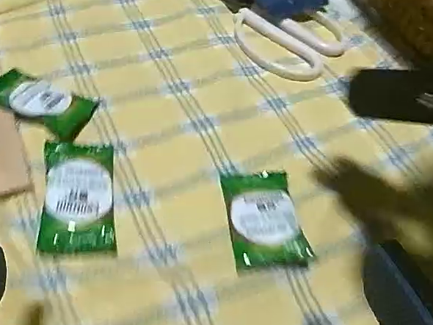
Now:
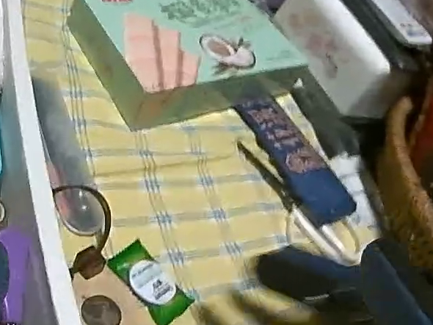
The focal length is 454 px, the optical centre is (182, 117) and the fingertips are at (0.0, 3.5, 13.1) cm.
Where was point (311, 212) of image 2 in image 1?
[263, 7]
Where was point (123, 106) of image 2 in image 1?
out of view
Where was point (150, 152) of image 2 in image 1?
out of view
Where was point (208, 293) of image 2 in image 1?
[120, 99]
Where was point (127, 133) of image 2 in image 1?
out of view
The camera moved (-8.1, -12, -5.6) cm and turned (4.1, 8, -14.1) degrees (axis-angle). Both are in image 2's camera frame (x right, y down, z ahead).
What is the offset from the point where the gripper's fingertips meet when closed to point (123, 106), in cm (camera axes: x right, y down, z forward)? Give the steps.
Same point in image 1: out of view, so can't triangulate
Depth ≈ 35.3 cm
Right of the camera = (x - centre x) * depth / focal length = (123 - 182) * 35.3 / 454 = -4.6 cm
Down from the camera = (y - centre y) * depth / focal length = (106 - 117) * 35.3 / 454 = -0.9 cm
From the fingertips = (right, down, depth) - fingertips = (-4.6, -0.9, 35.3) - (0.0, 3.5, 13.1) = (-4.6, -4.4, 22.2) cm
Between the fingers? no
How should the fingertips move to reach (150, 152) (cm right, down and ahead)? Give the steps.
Same point in image 1: out of view, so can't triangulate
Depth ≈ 34.3 cm
Right of the camera = (x - centre x) * depth / focal length = (150 - 182) * 34.3 / 454 = -2.4 cm
Down from the camera = (y - centre y) * depth / focal length = (152 - 117) * 34.3 / 454 = 2.6 cm
From the fingertips = (right, down, depth) - fingertips = (-2.4, 2.6, 34.3) - (0.0, 3.5, 13.1) = (-2.4, -0.9, 21.2) cm
Between the fingers? no
